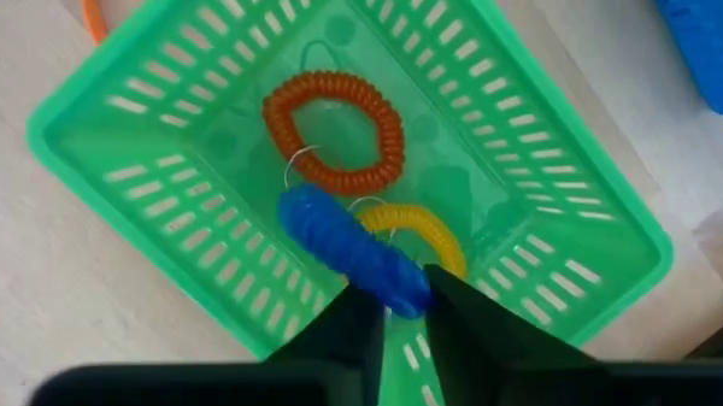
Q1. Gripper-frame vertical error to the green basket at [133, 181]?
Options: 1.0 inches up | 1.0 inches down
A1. 1.0 inches up

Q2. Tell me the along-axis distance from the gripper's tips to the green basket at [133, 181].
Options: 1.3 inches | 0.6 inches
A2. 0.6 inches

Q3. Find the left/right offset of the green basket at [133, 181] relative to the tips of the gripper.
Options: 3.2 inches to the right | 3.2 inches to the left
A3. 3.2 inches to the left

